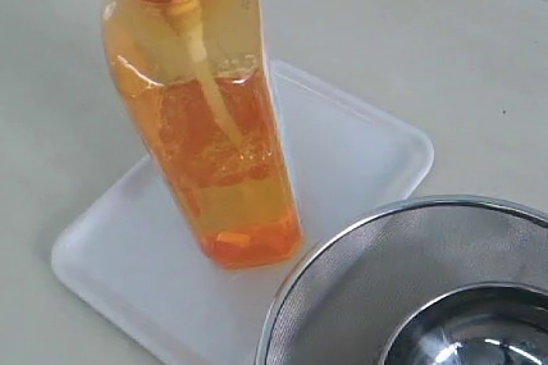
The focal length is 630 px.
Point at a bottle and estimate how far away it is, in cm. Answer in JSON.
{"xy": [183, 42], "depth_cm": 29.9}
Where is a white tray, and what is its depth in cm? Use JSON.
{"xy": [129, 256], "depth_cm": 47.9}
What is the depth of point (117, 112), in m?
0.562
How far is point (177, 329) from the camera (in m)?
0.444
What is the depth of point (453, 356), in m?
0.368
